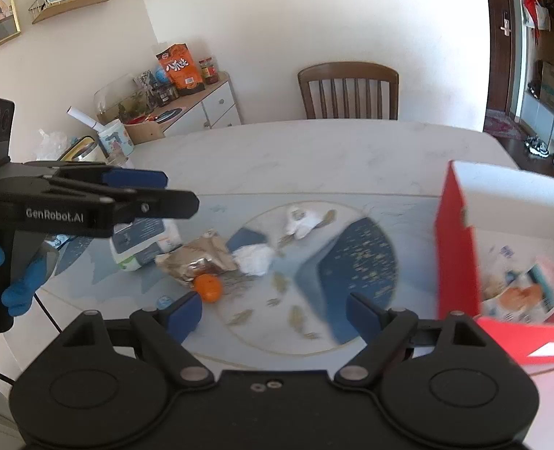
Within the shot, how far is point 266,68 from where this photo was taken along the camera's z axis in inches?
42.50

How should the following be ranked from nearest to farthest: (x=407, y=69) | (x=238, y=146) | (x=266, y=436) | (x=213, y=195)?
1. (x=266, y=436)
2. (x=213, y=195)
3. (x=238, y=146)
4. (x=407, y=69)

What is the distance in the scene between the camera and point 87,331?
0.07 m

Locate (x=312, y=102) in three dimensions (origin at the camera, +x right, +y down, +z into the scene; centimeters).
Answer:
(15.9, -55.3, 112.1)

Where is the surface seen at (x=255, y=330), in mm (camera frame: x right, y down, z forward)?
(-24, 115, 279)

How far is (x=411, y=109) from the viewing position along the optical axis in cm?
103.1

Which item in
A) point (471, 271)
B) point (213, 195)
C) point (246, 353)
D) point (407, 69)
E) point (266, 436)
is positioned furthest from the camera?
point (407, 69)

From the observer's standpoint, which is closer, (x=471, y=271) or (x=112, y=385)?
(x=112, y=385)

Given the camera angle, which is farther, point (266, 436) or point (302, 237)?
point (302, 237)

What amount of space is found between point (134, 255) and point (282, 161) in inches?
12.39

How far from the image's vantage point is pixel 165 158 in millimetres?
654

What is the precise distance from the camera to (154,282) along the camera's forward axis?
1.174ft

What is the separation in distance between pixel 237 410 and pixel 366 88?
3.924ft

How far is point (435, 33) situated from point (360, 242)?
1.05 metres

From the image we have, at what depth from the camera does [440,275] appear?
0.27 m

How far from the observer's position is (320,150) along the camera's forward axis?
20.16 inches

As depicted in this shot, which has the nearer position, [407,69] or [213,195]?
[213,195]

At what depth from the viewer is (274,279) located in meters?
0.32

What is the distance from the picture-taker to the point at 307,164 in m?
0.48

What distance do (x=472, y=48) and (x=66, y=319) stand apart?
60.36 inches

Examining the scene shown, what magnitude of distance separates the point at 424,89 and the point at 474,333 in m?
1.23

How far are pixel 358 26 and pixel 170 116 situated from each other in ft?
2.69

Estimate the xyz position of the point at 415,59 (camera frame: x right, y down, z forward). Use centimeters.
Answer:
(57.8, -70.0, 86.5)
